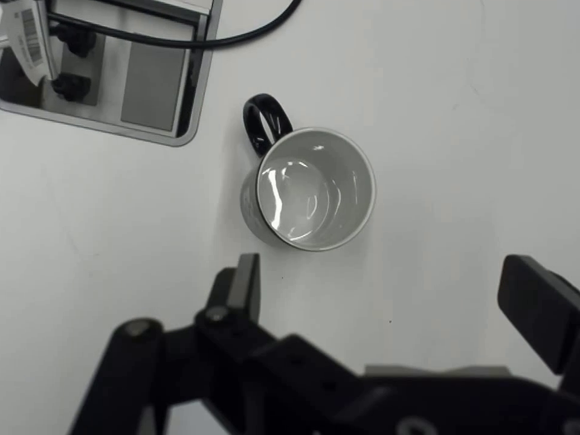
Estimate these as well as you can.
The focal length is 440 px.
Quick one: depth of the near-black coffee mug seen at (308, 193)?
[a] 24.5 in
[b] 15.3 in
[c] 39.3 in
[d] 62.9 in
[b]
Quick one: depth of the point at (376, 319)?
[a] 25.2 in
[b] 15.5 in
[b]
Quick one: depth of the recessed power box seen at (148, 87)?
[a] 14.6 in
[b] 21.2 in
[a]
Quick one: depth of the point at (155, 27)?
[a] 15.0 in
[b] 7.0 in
[a]
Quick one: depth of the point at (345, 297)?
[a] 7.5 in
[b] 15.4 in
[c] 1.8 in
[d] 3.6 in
[b]
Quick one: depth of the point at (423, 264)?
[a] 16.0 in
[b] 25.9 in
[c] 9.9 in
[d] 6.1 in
[a]
